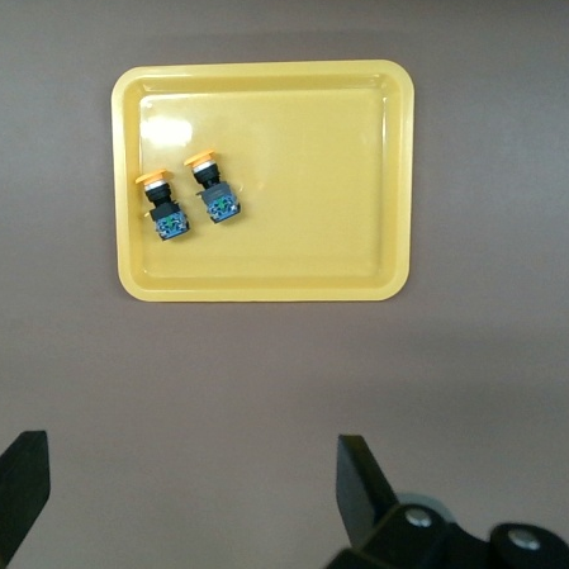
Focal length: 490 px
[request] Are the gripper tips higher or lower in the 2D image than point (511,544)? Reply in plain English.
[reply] In the 2D image, the gripper tips appear higher than point (511,544).
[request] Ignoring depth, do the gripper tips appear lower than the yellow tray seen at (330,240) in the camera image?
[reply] Yes.
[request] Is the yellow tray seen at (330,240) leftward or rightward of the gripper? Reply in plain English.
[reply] To grasp the yellow tray seen at (330,240), the jaws have to slide right.
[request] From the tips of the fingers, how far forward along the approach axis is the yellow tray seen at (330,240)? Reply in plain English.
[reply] The remaining forward travel before the fingers are even with the yellow tray seen at (330,240) is 17 in.
